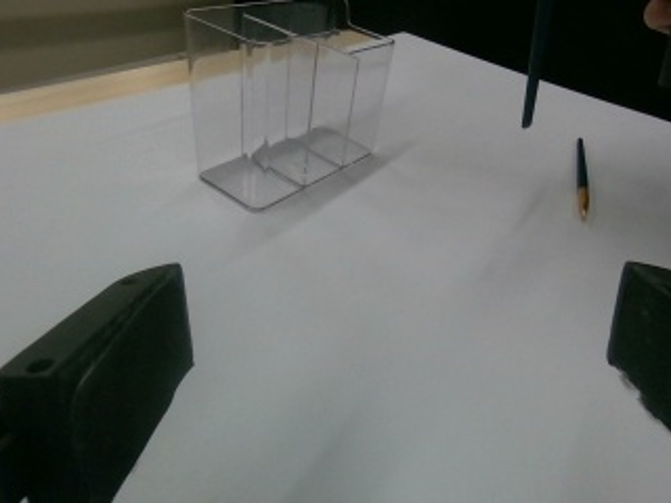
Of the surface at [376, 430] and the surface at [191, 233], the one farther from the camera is the surface at [191, 233].
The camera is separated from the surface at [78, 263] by 23.5 cm.
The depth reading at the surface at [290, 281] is 24.1 cm.
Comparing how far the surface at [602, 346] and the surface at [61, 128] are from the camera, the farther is the surface at [61, 128].
